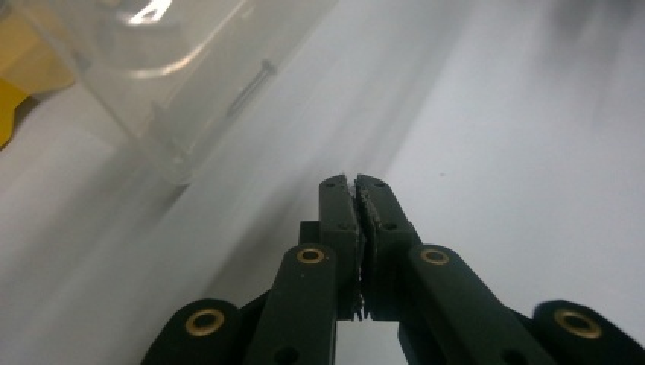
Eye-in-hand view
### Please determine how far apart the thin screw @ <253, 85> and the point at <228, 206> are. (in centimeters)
~5.7 cm

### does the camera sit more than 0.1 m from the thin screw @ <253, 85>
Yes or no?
yes

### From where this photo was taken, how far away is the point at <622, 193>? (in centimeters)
~15.9 cm

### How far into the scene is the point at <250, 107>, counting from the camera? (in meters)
~0.145 m

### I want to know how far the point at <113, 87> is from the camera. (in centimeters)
~13.8 cm

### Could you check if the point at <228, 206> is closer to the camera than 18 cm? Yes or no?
yes

